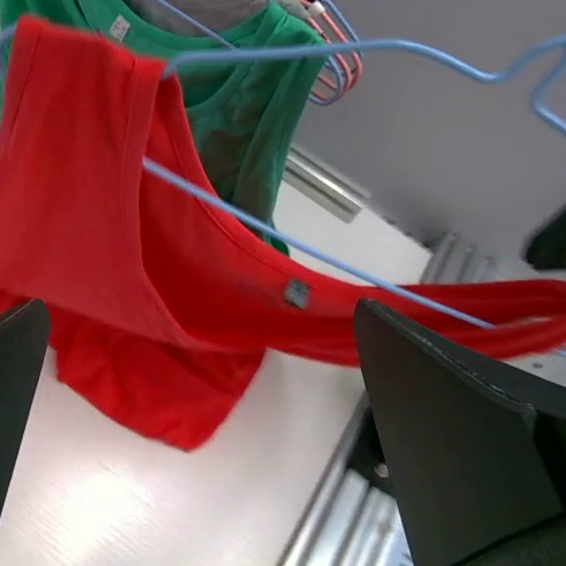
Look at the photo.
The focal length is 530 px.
Would cropping away the right half of this picture keep the part of the red cloth at pixel column 165, row 295 in view? Yes.
Scanning sideways across the image, starting from which edge, right or left, would the red cloth at pixel column 165, row 295 turn up later? Right.
